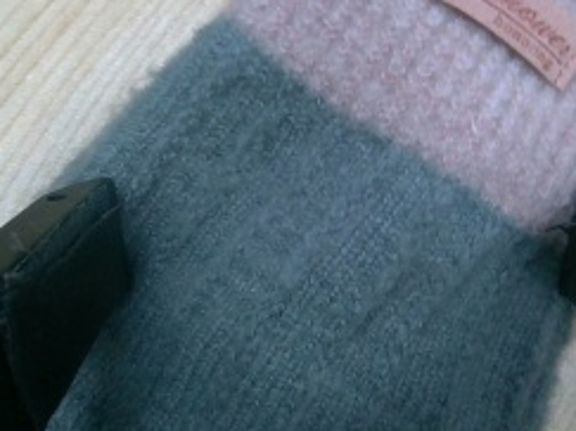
- d(the spot at pixel (439, 273), the knitted glove @ (340, 275)): 19 millimeters
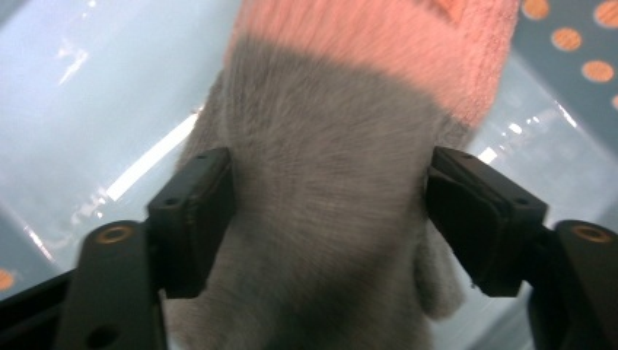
- d(the basket @ (88, 110), the spot at pixel (344, 263)): 124 millimeters
